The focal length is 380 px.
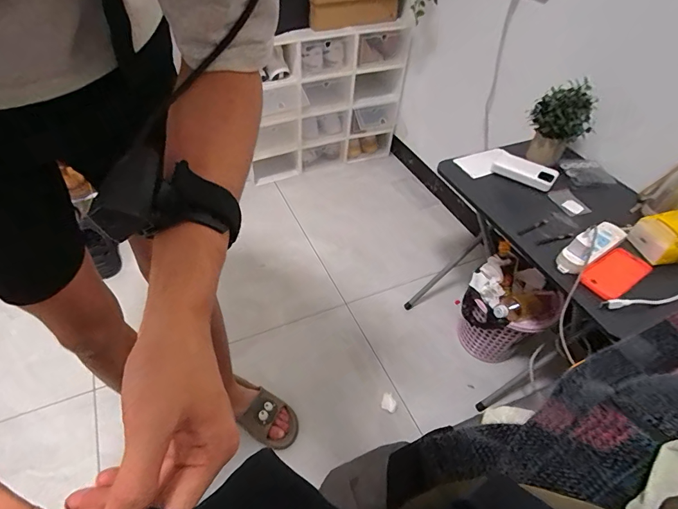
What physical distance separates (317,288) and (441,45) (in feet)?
3.355

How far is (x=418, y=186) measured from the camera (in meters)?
1.750

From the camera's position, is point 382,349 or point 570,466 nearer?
point 570,466

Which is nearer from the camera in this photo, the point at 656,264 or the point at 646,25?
the point at 646,25

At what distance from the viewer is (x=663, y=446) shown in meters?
0.366

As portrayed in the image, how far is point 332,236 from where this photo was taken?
159.5cm

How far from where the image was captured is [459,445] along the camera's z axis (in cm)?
44.7

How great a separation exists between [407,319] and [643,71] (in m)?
0.843

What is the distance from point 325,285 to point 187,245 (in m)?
1.111

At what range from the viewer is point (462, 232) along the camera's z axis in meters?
1.566

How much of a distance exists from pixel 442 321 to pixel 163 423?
117.6cm

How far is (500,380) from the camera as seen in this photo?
111.0 cm

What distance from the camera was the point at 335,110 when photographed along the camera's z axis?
1.707m

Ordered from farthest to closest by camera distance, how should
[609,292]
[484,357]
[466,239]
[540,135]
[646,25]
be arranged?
[466,239]
[484,357]
[540,135]
[609,292]
[646,25]

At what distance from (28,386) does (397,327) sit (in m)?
1.119

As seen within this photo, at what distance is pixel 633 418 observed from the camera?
0.408 m

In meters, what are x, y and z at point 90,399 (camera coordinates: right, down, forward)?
(-0.698, 0.410, 0.997)

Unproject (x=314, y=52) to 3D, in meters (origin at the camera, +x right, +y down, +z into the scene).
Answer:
(-0.103, -0.787, 1.568)

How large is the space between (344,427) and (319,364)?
214 mm

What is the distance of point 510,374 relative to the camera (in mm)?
1120

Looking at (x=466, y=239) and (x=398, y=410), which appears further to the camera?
(x=466, y=239)

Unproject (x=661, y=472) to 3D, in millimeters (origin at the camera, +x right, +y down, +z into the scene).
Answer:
(308, 211, 367)

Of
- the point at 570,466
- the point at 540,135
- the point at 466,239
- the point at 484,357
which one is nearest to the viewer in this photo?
the point at 570,466
